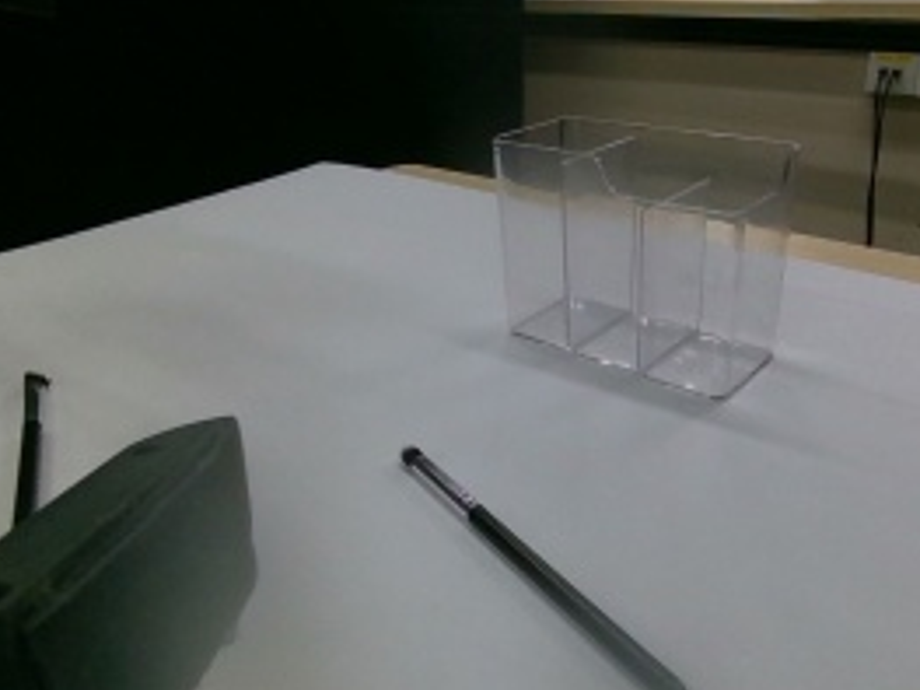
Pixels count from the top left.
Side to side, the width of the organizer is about 133 mm.
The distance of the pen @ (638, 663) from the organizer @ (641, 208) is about 183 mm.
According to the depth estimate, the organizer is 313 mm from the camera.
